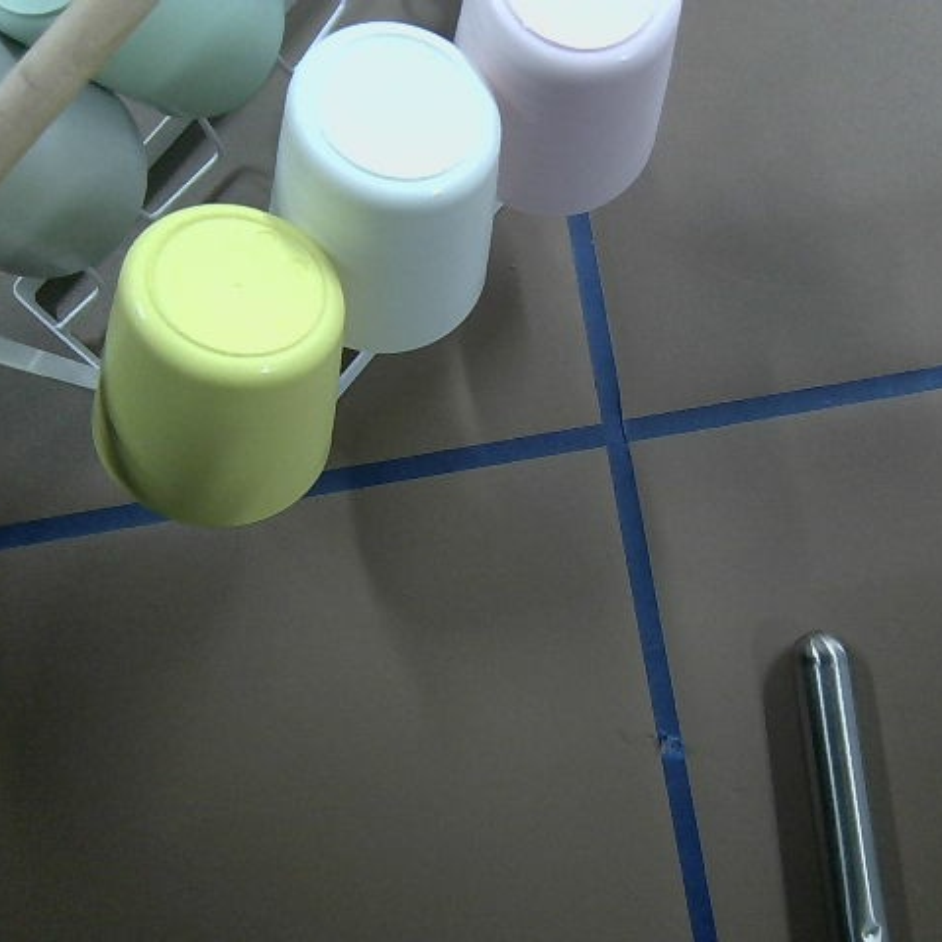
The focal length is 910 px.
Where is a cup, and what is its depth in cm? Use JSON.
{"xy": [220, 362], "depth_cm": 23.2}
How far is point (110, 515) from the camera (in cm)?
38.2
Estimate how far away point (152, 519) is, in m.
0.383
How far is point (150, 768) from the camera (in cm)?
37.8
